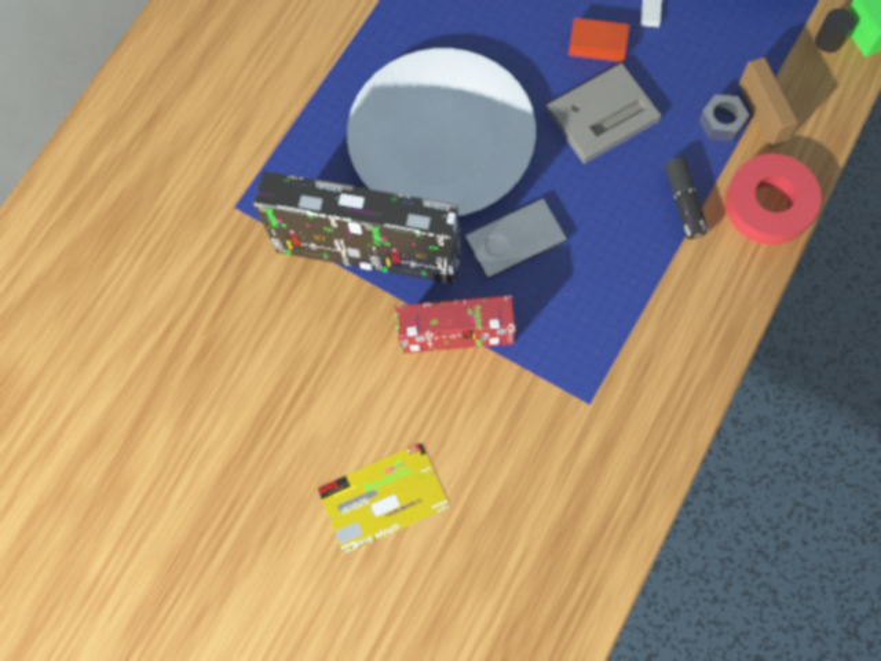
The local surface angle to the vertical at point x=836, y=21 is 89°.
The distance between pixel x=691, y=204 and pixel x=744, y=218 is 0.042 m.
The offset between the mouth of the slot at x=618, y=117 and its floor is 0.008 m.
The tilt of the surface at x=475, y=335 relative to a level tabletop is 89°.
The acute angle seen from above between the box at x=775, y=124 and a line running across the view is 71°.
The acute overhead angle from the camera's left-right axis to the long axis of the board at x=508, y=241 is 27°.
